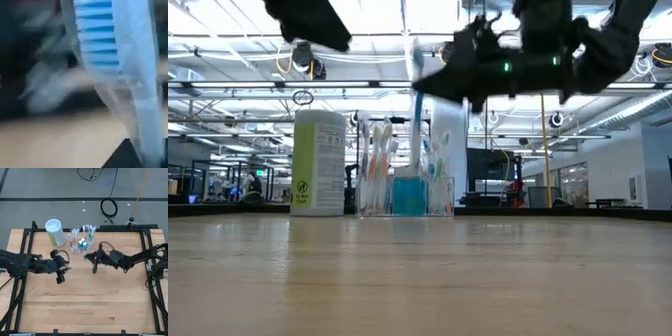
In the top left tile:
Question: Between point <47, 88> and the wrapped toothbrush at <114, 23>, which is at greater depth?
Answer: It would be point <47, 88>.

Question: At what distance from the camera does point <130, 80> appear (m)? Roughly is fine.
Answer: Maybe 0.09 metres.

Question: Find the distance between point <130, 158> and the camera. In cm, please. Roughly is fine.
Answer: It's about 9 centimetres away.

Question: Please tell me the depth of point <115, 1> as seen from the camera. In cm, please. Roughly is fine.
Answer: Around 9 centimetres.

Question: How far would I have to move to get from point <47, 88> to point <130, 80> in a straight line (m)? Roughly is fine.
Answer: That's roughly 0.46 metres.

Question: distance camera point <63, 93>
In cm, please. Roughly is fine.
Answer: Looks like 55 centimetres.

